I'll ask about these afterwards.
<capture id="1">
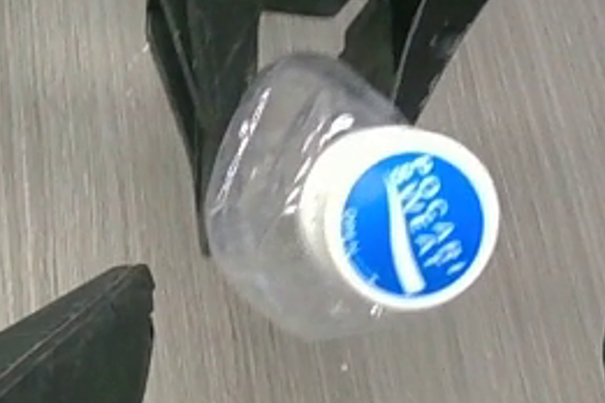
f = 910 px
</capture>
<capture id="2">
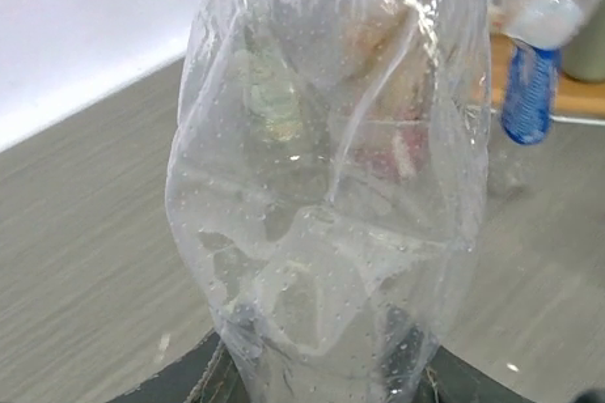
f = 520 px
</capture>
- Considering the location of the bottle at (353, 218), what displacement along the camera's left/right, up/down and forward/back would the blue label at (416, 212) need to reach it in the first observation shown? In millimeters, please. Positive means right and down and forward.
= (-10, 1, -1)
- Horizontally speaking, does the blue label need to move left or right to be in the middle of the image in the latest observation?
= left
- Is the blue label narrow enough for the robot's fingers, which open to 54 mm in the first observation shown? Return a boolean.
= True
